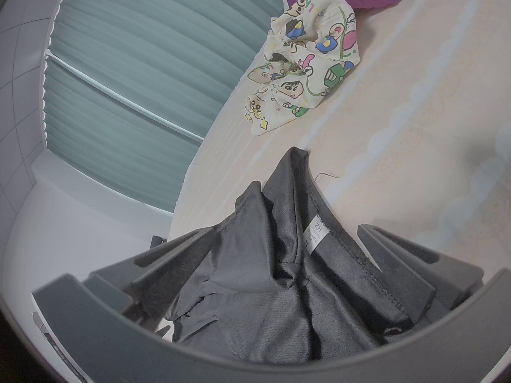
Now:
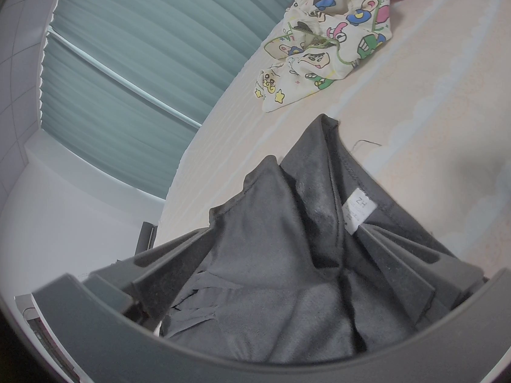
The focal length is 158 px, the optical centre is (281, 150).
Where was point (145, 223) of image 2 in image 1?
[154, 237]
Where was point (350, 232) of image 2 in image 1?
[309, 251]
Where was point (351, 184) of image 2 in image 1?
[313, 210]
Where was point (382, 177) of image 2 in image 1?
[337, 206]
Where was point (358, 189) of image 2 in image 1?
[317, 215]
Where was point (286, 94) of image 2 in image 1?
[268, 121]
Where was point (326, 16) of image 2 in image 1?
[297, 47]
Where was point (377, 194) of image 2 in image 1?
[330, 221]
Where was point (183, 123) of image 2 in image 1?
[186, 138]
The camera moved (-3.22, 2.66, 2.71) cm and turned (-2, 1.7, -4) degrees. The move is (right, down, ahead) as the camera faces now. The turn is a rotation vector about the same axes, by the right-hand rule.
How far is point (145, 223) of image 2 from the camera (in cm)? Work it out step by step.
In image 1: (154, 237)
Lens distortion: too large to triangulate
Depth ≈ 163.7 cm
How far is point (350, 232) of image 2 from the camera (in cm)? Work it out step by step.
In image 1: (309, 251)
Lens distortion: too large to triangulate
Depth ≈ 9.4 cm
